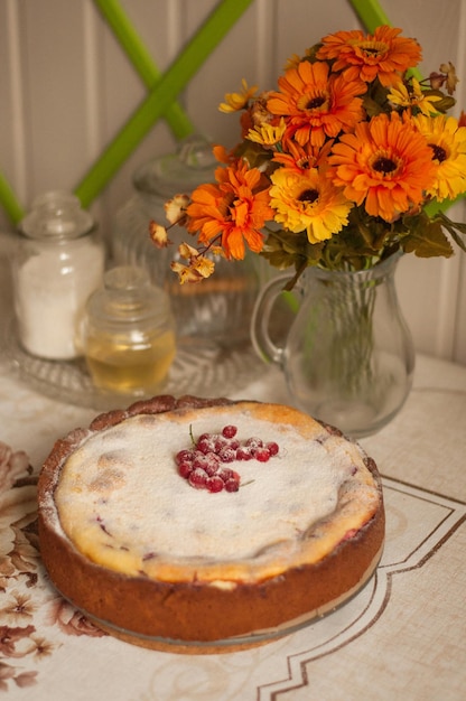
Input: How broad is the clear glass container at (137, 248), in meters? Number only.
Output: 0.132
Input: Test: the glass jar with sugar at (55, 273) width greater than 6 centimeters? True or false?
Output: true
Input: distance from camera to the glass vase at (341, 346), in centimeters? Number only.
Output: 131.0
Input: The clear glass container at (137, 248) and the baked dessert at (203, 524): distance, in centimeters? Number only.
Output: 42.7
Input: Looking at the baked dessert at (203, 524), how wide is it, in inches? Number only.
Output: 9.7
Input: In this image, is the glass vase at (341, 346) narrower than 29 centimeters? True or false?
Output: true
